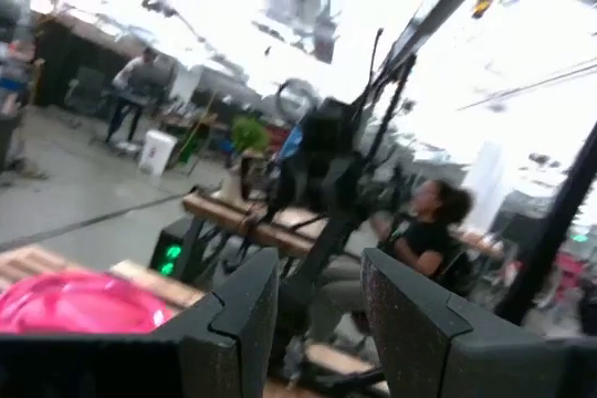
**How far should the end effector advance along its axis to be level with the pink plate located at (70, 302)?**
209 millimeters

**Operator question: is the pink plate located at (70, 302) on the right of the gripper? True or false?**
False

